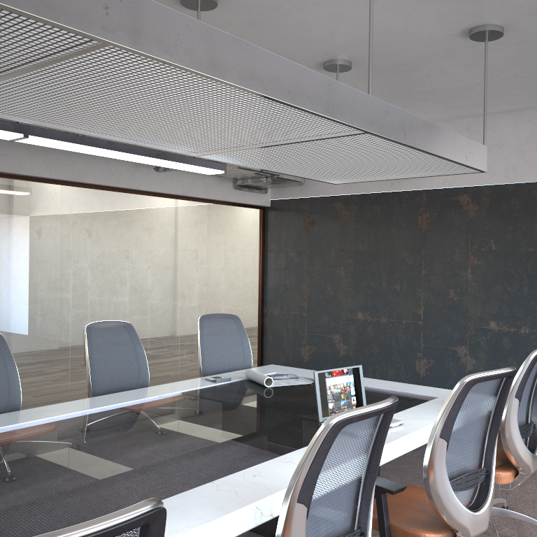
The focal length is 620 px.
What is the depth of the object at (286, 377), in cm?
451.4
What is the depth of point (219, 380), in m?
4.403
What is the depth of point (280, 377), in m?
4.400
